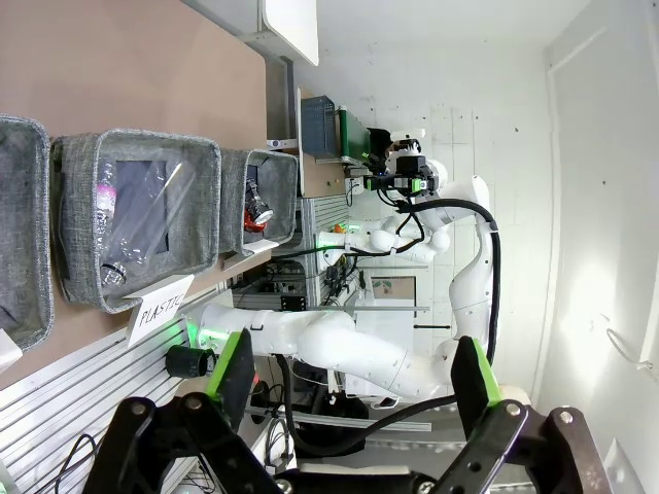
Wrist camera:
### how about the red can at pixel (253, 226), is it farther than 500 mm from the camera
yep

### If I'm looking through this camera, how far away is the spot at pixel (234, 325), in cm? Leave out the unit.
92.5

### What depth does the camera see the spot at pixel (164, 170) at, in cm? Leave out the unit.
59.8

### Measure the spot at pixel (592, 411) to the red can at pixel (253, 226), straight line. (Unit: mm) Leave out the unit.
3047

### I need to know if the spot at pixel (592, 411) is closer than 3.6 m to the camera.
yep

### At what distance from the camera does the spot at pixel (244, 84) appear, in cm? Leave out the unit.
88.8

